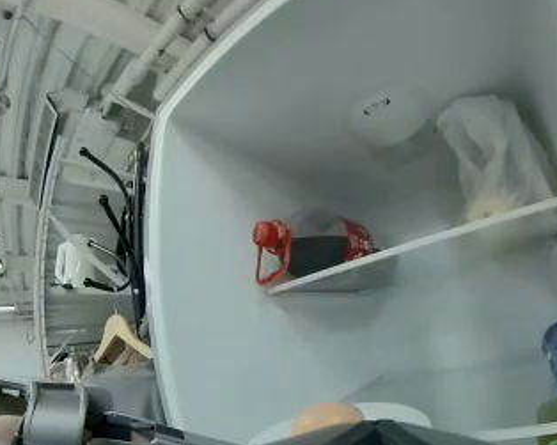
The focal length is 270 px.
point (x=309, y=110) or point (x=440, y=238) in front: point (x=440, y=238)
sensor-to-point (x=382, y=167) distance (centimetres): 46.5
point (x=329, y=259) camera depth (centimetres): 34.4
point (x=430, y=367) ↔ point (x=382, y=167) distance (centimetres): 39.9
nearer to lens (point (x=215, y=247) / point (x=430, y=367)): point (x=215, y=247)
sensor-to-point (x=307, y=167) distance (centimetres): 46.6
